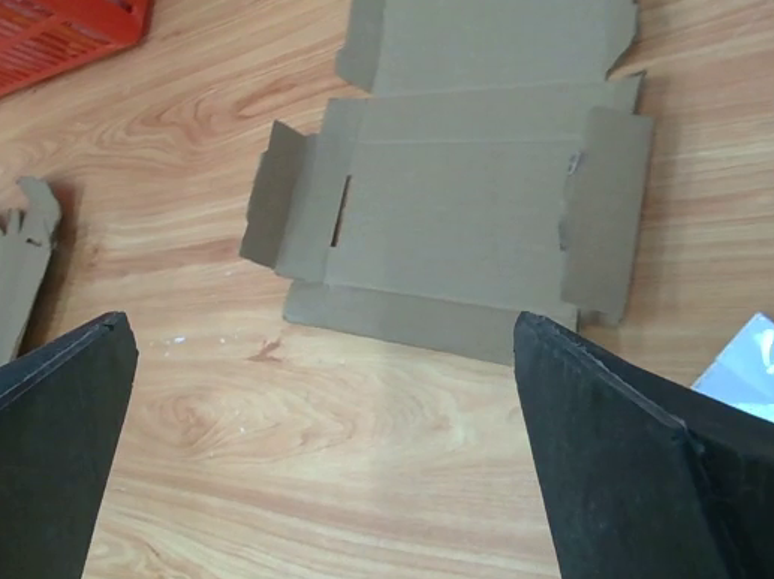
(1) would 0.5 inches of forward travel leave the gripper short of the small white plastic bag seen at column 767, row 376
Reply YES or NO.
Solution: YES
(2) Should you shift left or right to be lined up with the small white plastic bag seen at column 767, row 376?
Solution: Right
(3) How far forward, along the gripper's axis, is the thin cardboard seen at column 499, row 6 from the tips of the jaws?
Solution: About 20.6 centimetres
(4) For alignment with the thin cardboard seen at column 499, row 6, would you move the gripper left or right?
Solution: Right
